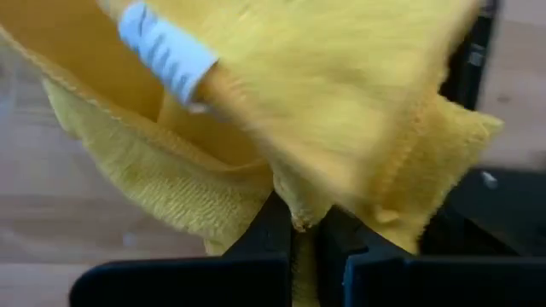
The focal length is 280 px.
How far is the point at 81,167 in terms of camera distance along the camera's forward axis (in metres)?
0.202

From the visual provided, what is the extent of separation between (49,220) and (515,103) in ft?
1.257

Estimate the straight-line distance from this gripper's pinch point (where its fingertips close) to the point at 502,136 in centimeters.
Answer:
22.3

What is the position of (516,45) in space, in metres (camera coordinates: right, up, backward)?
(0.194, 0.088, -0.223)

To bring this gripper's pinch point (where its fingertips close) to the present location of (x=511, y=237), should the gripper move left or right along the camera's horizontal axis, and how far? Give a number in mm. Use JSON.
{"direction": "right", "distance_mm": 91}

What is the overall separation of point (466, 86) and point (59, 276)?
348 millimetres

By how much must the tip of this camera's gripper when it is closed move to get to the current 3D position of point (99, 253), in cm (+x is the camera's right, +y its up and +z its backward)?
(-14.9, -5.9, -10.5)

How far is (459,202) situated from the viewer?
20.3 cm

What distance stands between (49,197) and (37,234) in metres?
0.031

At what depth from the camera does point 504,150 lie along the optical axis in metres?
0.236

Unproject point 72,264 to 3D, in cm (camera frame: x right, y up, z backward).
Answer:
(-16.0, -8.6, -21.3)

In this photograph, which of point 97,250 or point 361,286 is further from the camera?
point 97,250

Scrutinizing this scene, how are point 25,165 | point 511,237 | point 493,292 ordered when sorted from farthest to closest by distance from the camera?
point 25,165 > point 511,237 > point 493,292

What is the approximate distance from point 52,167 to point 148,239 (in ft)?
0.282

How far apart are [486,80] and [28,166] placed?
1.177 feet

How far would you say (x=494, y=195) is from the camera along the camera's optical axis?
0.683 ft

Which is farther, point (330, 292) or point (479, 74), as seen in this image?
point (479, 74)

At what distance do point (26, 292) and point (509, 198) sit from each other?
1.242ft

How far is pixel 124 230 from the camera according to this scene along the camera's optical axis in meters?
0.213

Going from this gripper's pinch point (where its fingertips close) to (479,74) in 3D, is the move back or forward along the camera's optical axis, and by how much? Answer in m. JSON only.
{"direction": "forward", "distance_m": 0.101}

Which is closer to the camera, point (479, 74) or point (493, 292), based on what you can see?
point (493, 292)

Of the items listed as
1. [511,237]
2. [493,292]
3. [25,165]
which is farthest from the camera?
[25,165]

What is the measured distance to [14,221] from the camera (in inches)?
8.00

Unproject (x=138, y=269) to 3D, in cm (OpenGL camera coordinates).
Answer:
(-1.7, -1.4, -3.4)

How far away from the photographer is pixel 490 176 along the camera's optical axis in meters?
0.211

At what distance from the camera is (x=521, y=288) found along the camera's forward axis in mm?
35

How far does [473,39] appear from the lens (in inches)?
8.08
